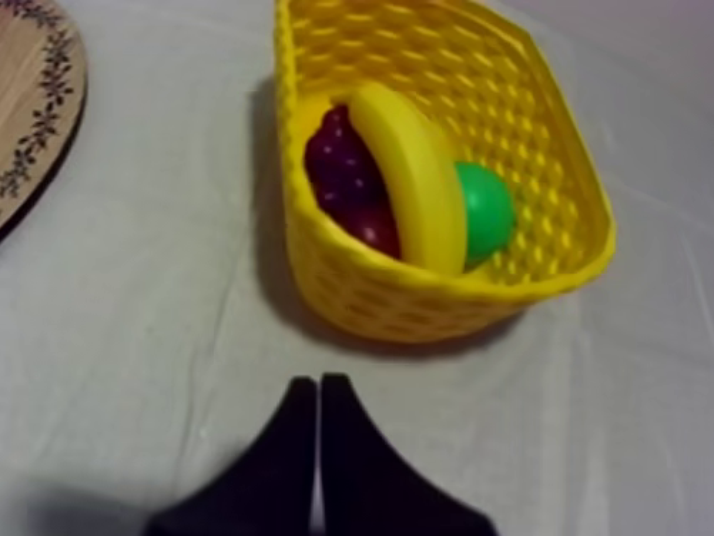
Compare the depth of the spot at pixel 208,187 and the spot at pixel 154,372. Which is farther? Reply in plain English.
Comparing how far the spot at pixel 208,187 and the spot at pixel 154,372 are from the camera, the farther is the spot at pixel 208,187.

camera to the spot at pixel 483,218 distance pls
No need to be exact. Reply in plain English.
The camera sees the spot at pixel 483,218 at a depth of 32 cm.

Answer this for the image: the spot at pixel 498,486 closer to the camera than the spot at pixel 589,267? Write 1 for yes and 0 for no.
0

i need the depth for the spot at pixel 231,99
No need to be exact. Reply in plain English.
From the viewpoint of this photo, the spot at pixel 231,99 is 37 cm away.

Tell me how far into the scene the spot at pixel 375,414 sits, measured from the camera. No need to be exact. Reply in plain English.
Along the camera's viewing axis, the spot at pixel 375,414 is 30 cm out.

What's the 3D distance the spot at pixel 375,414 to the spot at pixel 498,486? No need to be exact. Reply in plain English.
The distance separating the spot at pixel 375,414 and the spot at pixel 498,486 is roughly 9 cm.

